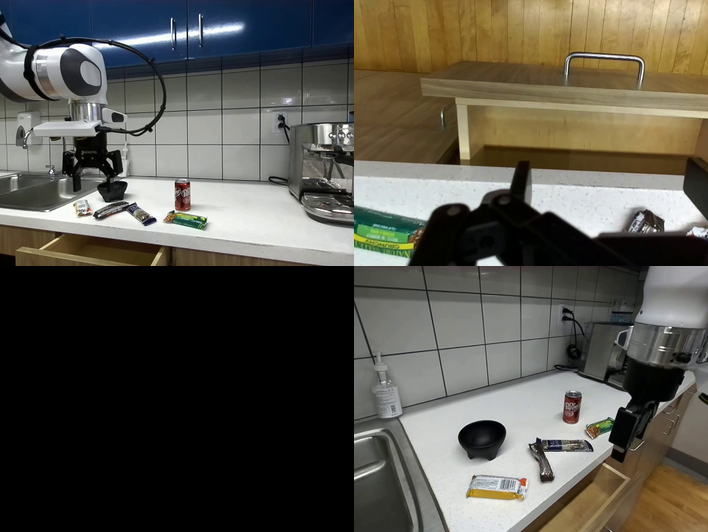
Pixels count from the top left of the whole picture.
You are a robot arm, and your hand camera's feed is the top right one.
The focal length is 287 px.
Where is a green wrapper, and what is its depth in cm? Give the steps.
Position in the image: (374, 229)
Edges: (368, 250), (375, 210)
Span in the image = √((375 - 368)² + (250 - 210)²) = 41 px
Physical span ≈ 4.3 cm
Depth = focal length × physical span / span in the image = 287 × 4.3 / 41 = 30.1 cm
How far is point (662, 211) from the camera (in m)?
0.327
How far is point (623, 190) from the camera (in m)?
0.316
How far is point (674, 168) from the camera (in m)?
0.464
